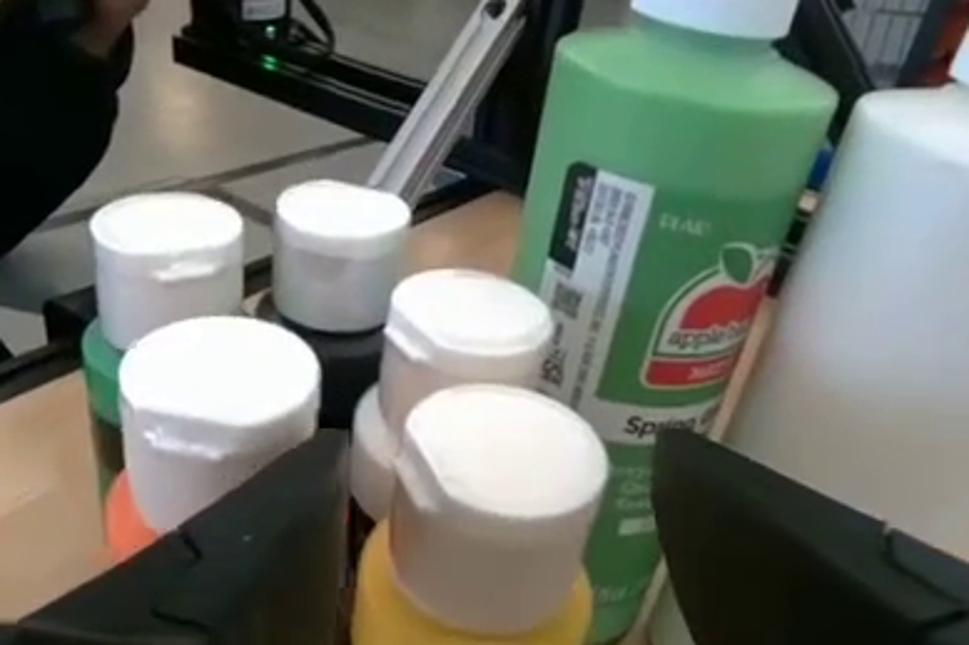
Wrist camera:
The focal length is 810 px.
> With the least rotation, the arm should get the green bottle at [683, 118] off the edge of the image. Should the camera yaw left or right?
left
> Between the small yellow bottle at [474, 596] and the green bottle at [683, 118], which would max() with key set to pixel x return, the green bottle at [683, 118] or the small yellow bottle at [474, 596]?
the green bottle
